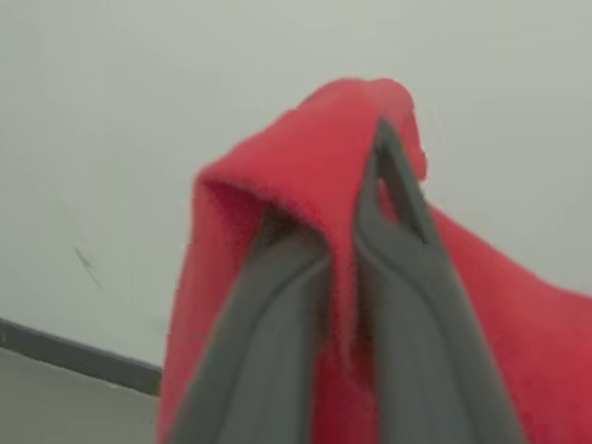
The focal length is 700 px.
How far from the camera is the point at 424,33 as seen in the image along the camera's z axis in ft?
1.672

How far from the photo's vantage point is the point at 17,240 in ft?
2.677

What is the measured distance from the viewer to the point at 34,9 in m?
0.634

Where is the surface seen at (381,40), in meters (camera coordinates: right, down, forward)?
(0.068, -0.141, 0.526)

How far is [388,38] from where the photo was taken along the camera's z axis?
0.523 meters

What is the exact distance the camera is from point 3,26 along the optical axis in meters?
0.658

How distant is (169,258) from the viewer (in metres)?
0.740

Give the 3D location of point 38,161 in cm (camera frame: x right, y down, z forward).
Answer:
(-26.9, -6.5, 73.7)

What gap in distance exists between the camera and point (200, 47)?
0.590m

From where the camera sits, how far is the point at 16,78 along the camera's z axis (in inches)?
27.08

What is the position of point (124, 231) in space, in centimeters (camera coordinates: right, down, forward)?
(-17.8, 0.9, 74.5)

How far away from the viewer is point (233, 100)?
60.8 centimetres

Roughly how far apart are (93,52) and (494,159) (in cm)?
37.4
